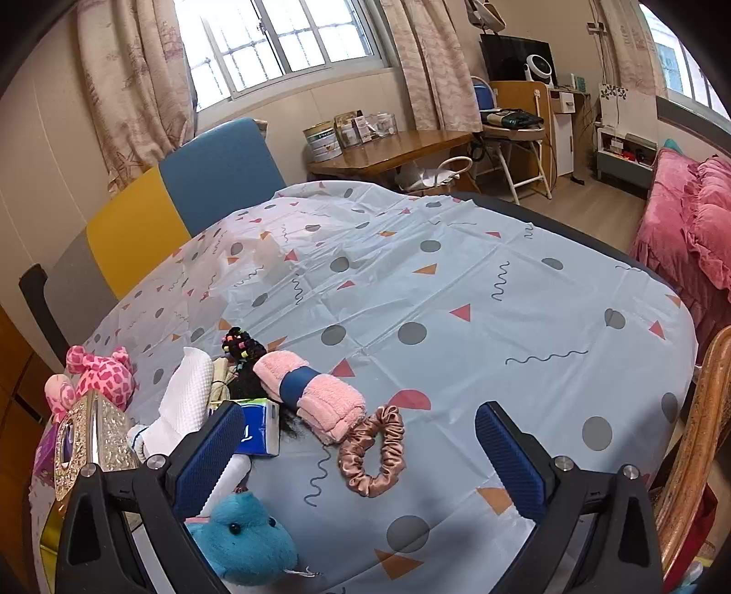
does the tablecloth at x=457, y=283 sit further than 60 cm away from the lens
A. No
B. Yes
A.
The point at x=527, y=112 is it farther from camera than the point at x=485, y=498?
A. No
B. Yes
B.
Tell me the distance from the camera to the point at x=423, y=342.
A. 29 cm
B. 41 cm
A.
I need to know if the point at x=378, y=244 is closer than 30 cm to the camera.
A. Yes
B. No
B.
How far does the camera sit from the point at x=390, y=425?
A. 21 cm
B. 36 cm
A.
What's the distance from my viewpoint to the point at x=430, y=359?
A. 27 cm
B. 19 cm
A.
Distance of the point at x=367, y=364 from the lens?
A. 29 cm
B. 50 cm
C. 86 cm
A.
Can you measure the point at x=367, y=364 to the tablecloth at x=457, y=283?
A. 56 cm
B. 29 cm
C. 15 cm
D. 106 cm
C.
